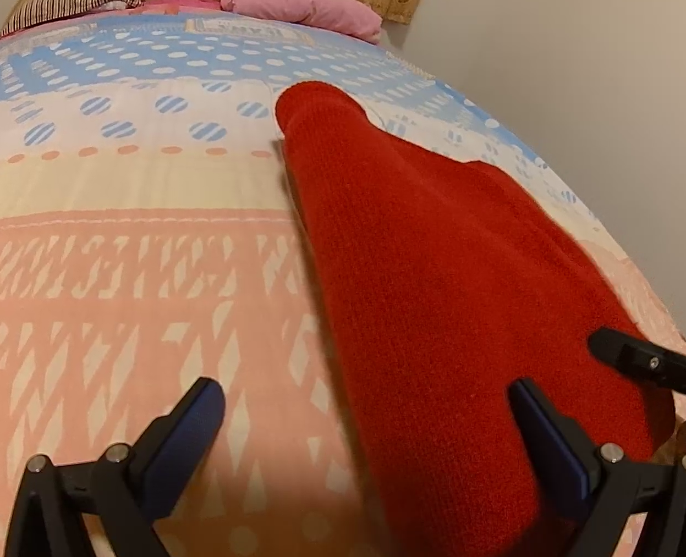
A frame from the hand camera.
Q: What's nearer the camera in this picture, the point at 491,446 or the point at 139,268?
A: Between the point at 139,268 and the point at 491,446, the nearer to the camera turns out to be the point at 491,446.
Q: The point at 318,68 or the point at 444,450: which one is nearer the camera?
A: Out of the point at 318,68 and the point at 444,450, closest to the camera is the point at 444,450.
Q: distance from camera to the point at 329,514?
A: From the viewpoint of this photo, the point at 329,514 is 9.2 cm away.
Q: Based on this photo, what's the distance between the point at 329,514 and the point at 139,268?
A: The distance separating the point at 329,514 and the point at 139,268 is roughly 12.7 cm.
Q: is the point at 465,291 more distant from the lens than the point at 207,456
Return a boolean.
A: True
